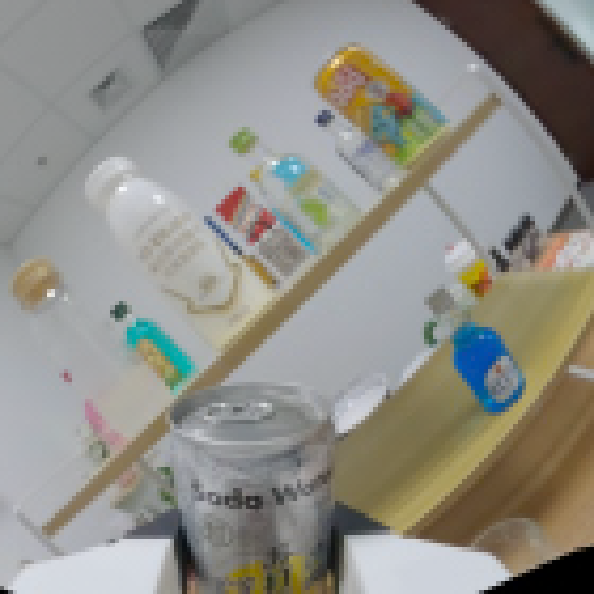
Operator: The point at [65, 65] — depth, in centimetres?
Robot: 127.5 cm.
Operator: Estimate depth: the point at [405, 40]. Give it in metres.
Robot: 2.128 m.
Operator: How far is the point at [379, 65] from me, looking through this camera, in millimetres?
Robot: 215 mm.
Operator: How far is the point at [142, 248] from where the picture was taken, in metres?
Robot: 0.208 m.
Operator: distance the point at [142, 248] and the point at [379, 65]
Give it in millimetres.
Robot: 202 mm.
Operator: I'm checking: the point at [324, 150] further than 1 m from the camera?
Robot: Yes.
